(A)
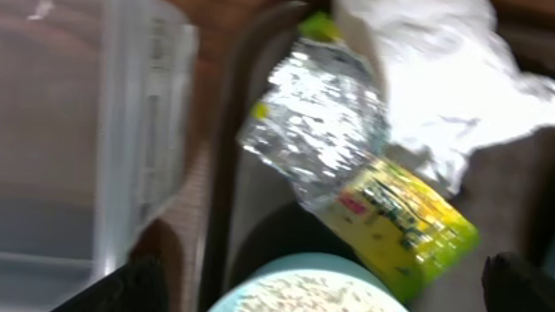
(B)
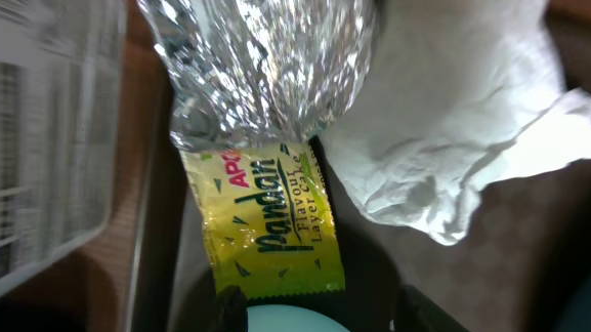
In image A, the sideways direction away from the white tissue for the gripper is left.
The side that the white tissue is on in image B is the right.
